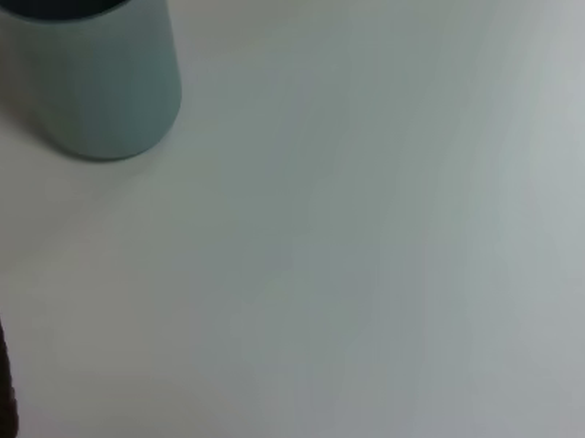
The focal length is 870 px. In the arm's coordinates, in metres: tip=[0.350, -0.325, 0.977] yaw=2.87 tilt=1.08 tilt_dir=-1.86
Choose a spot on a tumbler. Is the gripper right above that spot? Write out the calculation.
Tumbler: pixel (83, 24)
Going straight down, the gripper lands: below the picture
Error right in the picture ~ -0.096 m
Error up in the picture ~ 0.181 m
Picture right, in the arm's axes = (cos(yaw), sin(yaw)) = (cos(2.87), sin(2.87)) = (-0.963, 0.268)
Picture up, in the arm's axes = (-sin(yaw), cos(yaw)) = (-0.268, -0.963)
Move = error right * picture right + error up * picture up = -0.096 * (-0.963, 0.268) + 0.181 * (-0.268, -0.963) = (0.044, -0.200) m
New position = tip + move = (0.350, -0.325) + (0.044, -0.200) = (0.394, -0.525) m
Length of the move = sqrt(0.044**2 + (-0.200)**2) = 0.205 m
Lined up (within 0.02 m)? 0.205 >= 0.02, so no
